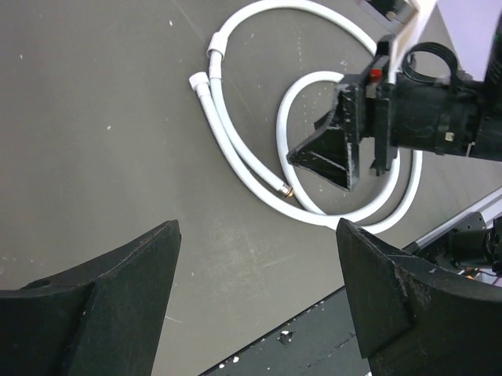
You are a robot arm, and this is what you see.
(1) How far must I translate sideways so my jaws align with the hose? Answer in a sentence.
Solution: Measured left/right from the fingertips, the hose sits 0.8 inches to the left.
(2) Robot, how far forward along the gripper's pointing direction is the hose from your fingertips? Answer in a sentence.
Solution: Ignoring sideways offset, the hose is ahead of the fingertips along the gripper's axis by 7.9 inches.
